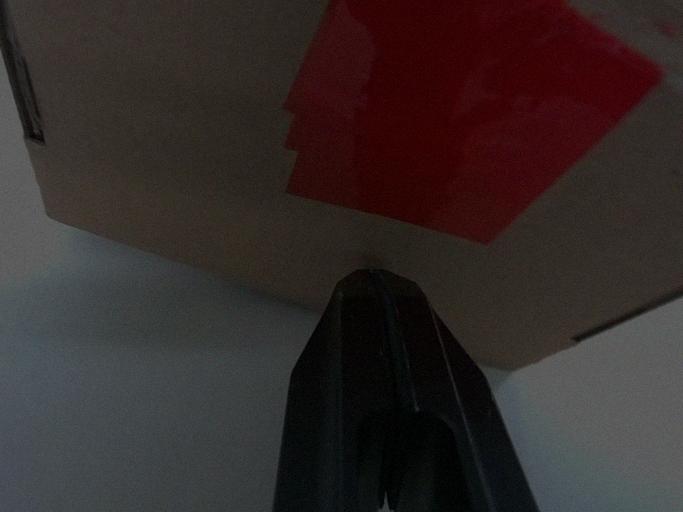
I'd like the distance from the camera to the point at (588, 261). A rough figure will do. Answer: roughly 8 cm
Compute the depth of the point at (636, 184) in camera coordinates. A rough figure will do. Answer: roughly 7 cm
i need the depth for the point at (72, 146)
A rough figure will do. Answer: roughly 8 cm
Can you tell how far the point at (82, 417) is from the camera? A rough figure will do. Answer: roughly 9 cm
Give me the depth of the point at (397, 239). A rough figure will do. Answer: roughly 9 cm
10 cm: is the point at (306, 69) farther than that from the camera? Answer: no
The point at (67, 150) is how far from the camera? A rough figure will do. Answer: roughly 8 cm
